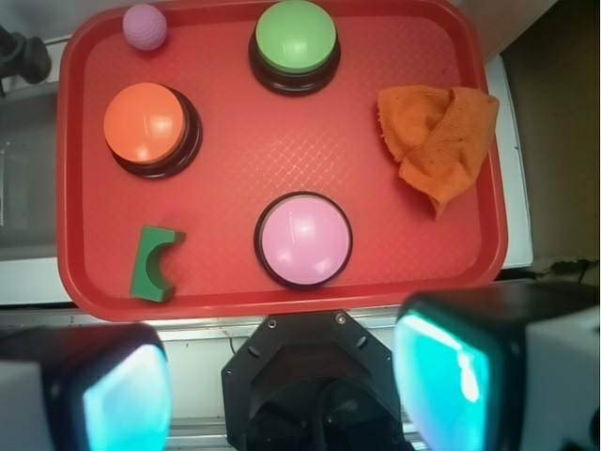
From the image, the width of the pink button @ (x=304, y=241) is estimated at eight centimetres.
The segment joining the pink button @ (x=304, y=241) and the green button @ (x=296, y=37) has a length of eighteen centimetres.
